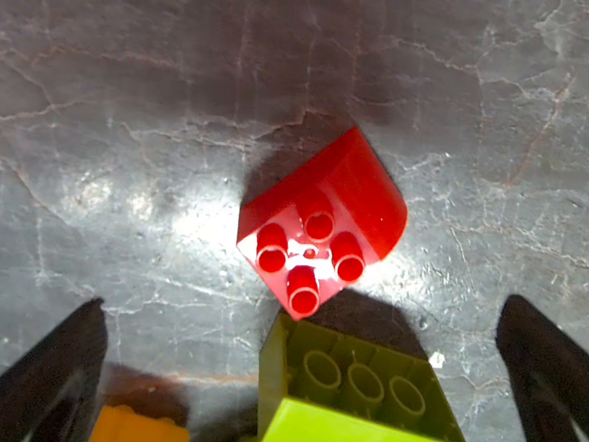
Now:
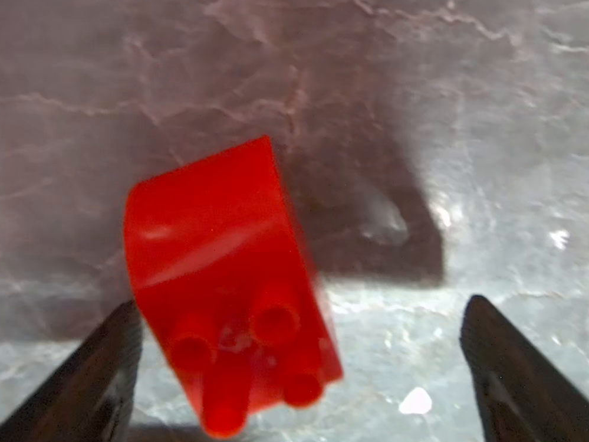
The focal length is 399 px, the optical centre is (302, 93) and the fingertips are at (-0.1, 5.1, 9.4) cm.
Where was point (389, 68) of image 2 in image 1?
out of view
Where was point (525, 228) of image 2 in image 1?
out of view
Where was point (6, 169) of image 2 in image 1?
[384, 85]
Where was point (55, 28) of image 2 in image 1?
[453, 8]
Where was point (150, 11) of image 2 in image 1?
[507, 15]
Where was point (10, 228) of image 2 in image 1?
[367, 125]
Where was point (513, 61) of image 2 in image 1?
out of view
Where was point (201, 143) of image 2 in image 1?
[500, 105]
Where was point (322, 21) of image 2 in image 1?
out of view
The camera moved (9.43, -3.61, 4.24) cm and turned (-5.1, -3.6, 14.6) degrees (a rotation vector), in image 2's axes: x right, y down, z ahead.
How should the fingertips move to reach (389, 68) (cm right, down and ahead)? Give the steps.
In image 1: out of view, so can't triangulate
Estimated depth ≈ 8.7 cm
Right of the camera = (x − centre x) × depth ÷ focal length = (389 − 302) × 8.7 ÷ 399 = 1.9 cm
Down from the camera = (y − centre y) × depth ÷ focal length = (68 − 93) × 8.7 ÷ 399 = -0.5 cm
Offset = (right, down, depth) − fingertips = (1.9, -0.5, 8.7) − (-0.1, 5.1, 9.4) = (2.0, -5.6, -0.7) cm
Would the fingertips close on that exact spot? no
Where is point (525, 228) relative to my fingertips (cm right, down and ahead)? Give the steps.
In image 1: out of view, so can't triangulate
Estimated depth ≈ 10.2 cm
Right of the camera ≈ 5.7 cm
Down from the camera ≈ 3.2 cm
Offset = (right, down, depth) − fingertips = (5.7, 3.2, 10.2) − (-0.1, 5.1, 9.4) = (5.8, -1.9, 0.8) cm
Would the fingertips close on that exact spot? no
